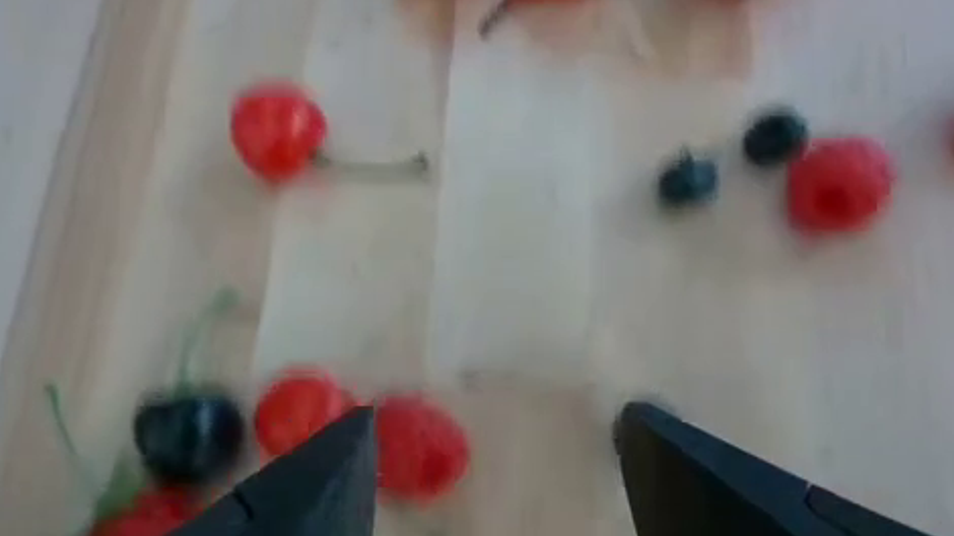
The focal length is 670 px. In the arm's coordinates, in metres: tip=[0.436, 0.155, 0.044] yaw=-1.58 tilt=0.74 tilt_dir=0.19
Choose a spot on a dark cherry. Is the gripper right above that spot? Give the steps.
Dark cherry: at (187, 433)
Spot straight below the gripper: (534, 486)
Offset right in the image ≈ -0.078 m
Offset up in the image ≈ 0.010 m
Image right, in the arm's axes = (cos(yaw), sin(yaw)) = (cos(-1.58), sin(-1.58)) = (-0.009, -1.000)
Image up, in the arm's axes = (-sin(yaw), cos(yaw)) = (1.000, -0.009)
Move = offset right × image right + offset up × image up = -0.078 × (-0.009, -1.000) + 0.010 × (1.000, -0.009) = (0.011, 0.078) m
Target = tip + move = (0.436, 0.155) + (0.011, 0.078) = (0.447, 0.233) m
Distance to move = √(0.011² + 0.078²) = 0.079 m
Lined up (within 0.02 m)? 0.079 ≥ 0.02, so no
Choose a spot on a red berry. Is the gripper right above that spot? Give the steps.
Red berry: at (419, 449)
Spot straight below the gripper: (534, 486)
Offset right in the image ≈ -0.024 m
Offset up in the image ≈ 0.006 m
Image right, in the arm's axes = (cos(yaw), sin(yaw)) = (cos(-1.58), sin(-1.58)) = (-0.009, -1.000)
Image up, in the arm's axes = (-sin(yaw), cos(yaw)) = (1.000, -0.009)
Move = offset right × image right + offset up × image up = -0.024 × (-0.009, -1.000) + 0.006 × (1.000, -0.009) = (0.006, 0.024) m
Target = tip + move = (0.436, 0.155) + (0.006, 0.024) = (0.442, 0.179) m
Distance to move = √(0.006² + 0.024²) = 0.025 m
Lined up (within 0.02 m)? 0.025 ≥ 0.02, so no
